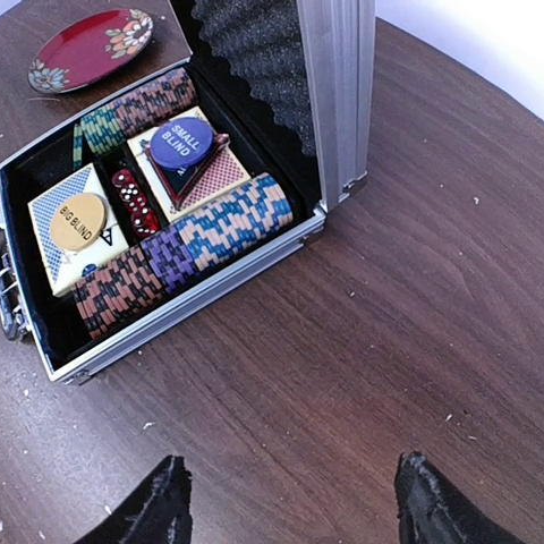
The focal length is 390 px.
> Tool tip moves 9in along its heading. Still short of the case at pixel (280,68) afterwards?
No
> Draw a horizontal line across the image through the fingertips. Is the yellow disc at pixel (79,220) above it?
Yes.
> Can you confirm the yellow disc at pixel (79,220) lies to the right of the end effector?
No
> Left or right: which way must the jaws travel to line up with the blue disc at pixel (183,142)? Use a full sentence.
Compared with the jaws, the blue disc at pixel (183,142) is off to the left.
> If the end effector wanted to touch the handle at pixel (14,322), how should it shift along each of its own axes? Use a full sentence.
Using the gripper's own axes, the move from the fingertips to the handle at pixel (14,322) is 21cm to the left, 4cm down and 14cm forward.
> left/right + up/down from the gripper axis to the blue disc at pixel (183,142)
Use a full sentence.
The alignment correction needed for the blue disc at pixel (183,142) in the gripper's frame is 8cm to the left and 7cm up.
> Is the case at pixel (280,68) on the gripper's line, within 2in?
No
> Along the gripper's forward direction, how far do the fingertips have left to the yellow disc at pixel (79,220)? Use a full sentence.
The approach depth from the fingertips to the yellow disc at pixel (79,220) is about 17cm.
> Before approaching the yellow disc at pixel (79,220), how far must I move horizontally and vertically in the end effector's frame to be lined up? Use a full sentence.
Aligning the claw with the yellow disc at pixel (79,220) in the gripper's frame takes 15cm to the left and 2cm up.
